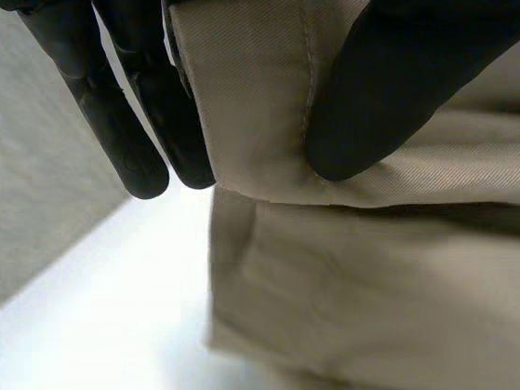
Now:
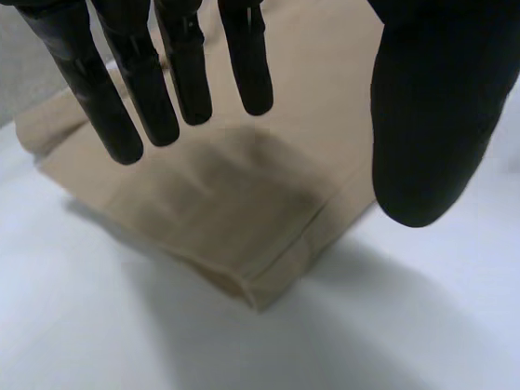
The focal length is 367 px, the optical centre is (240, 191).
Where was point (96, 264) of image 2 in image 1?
out of view
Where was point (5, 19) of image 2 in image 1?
[27, 175]
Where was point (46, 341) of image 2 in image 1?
out of view
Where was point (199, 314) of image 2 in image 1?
out of view
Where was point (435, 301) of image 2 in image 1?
out of view
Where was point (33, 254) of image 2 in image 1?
out of view
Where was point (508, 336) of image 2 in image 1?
out of view
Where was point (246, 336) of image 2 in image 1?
out of view
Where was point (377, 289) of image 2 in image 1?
out of view
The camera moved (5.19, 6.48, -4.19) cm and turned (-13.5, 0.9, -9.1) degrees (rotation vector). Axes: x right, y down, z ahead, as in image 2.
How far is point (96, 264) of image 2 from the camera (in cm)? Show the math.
Same point in image 1: out of view, so can't triangulate
Depth by eye ≈ 31.3 cm
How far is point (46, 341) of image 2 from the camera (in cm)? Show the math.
Same point in image 1: out of view, so can't triangulate
Depth by eye ≈ 27.3 cm
